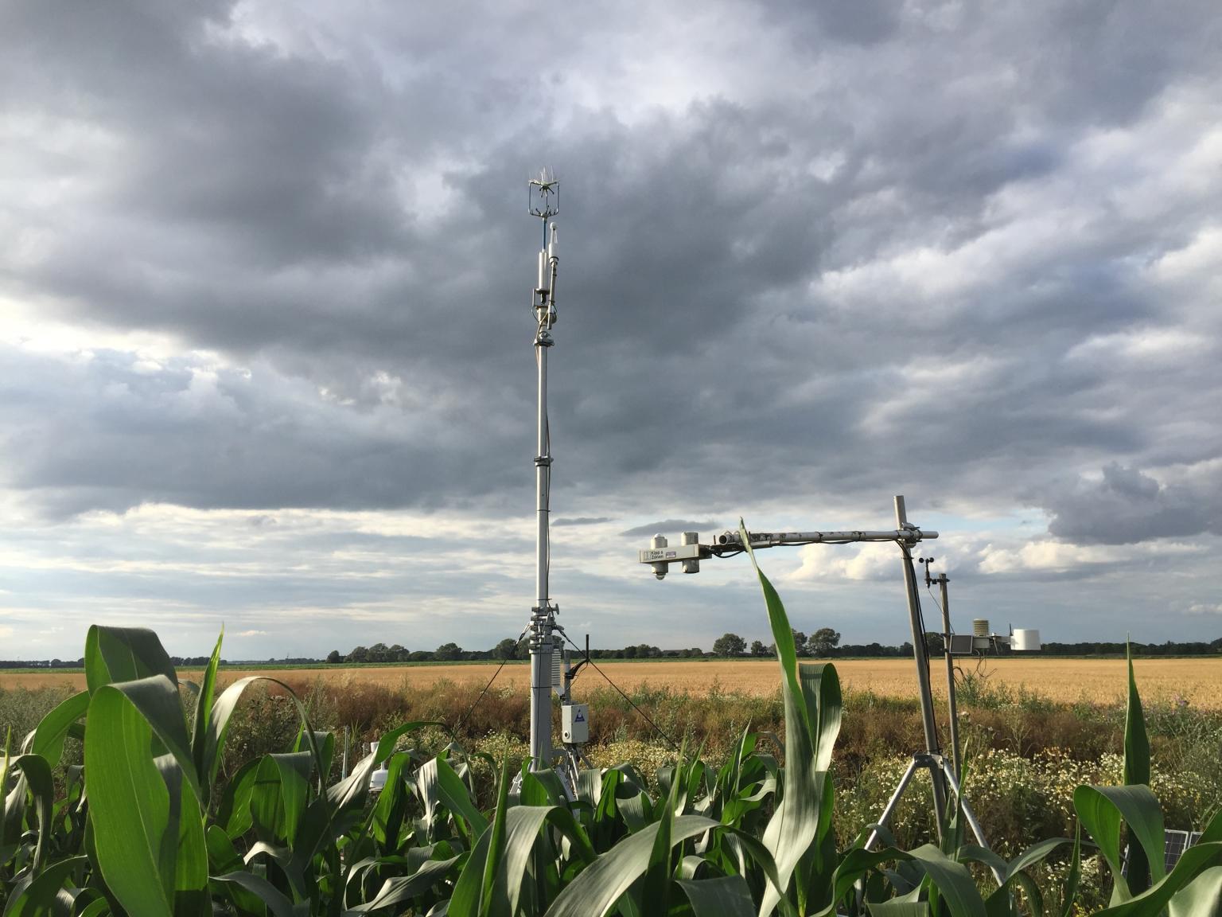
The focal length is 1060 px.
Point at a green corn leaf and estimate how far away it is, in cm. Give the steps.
Location: (1137, 777)
Edge pixels: (1126, 645), (1144, 889)
Span in the image = sqrt((1144 - 1126)^2 + (889 - 645)^2) = 245 px
Actual span: about 59.6 cm
Distance from the camera = focal length * actual span / span in the image = 1060 * 59.6 / 245 = 257.9 cm
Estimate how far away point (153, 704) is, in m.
2.282
